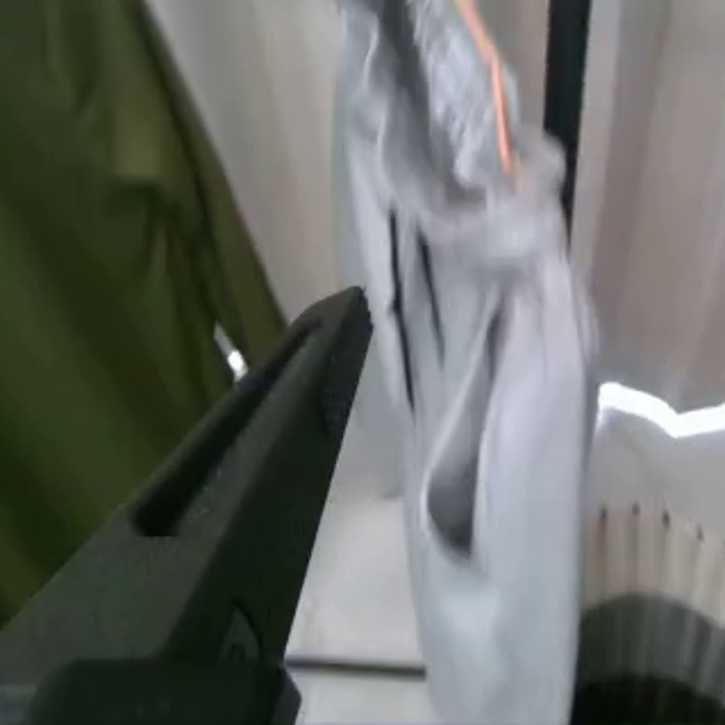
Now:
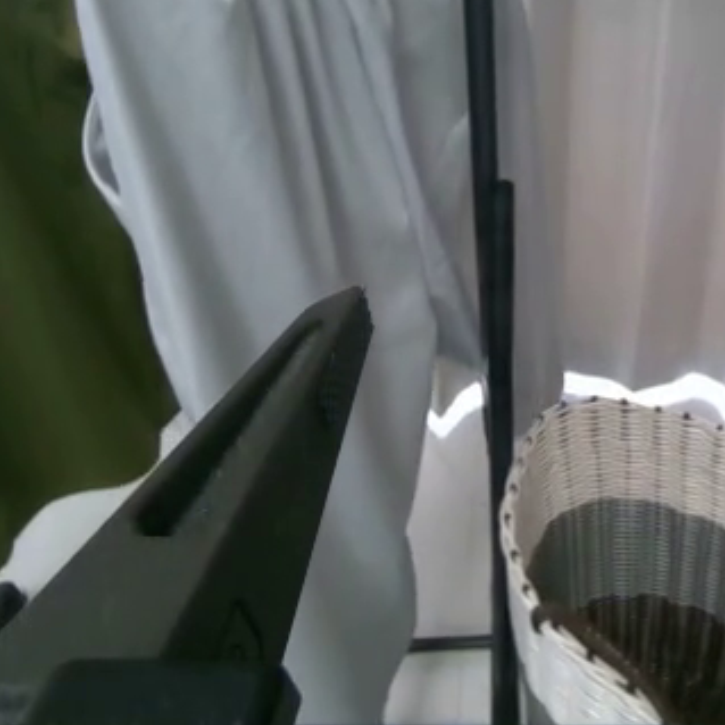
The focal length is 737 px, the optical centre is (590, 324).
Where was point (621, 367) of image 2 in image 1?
[670, 387]
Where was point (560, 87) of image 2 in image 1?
[642, 121]
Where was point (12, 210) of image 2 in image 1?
[64, 328]
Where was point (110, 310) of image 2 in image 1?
[161, 398]
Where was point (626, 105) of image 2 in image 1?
[710, 145]
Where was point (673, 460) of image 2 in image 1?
[708, 575]
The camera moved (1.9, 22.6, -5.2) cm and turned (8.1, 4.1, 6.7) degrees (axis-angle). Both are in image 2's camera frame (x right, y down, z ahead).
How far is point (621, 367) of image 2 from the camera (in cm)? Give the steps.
Same point in image 1: (670, 387)
Lens distortion: small
With the camera's turn undone = (670, 387) rotated by (-8.1, -4.1, -6.7) degrees = (631, 486)
Parallax in y = 486 − 367 = 119 px
Pixels from centre = 486 − 324 = 162 px
Depth = (focal length × move down − pixels from centre × move ahead) ÷ parallax = (737 × 22.6 − 162 × (-5.2)) ÷ 119 = (16656.2 − (-842.4)) ÷ 119 = 17498.6 ÷ 119 = 147.0 cm
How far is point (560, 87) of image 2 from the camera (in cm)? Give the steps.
Same point in image 1: (642, 121)
Lens distortion: small
With the camera's turn undone = (642, 121) rotated by (-8.1, -4.1, -6.7) degrees = (571, 228)
Parallax in y = 228 − 87 = 141 px
Pixels from centre = 228 − 324 = -96 px
Depth = (focal length × move down − pixels from centre × move ahead) ÷ parallax = (737 × 22.6 − (-96) × (-5.2)) ÷ 141 = (16656.2 − 499.2) ÷ 141 = 16157 ÷ 141 = 114.6 cm
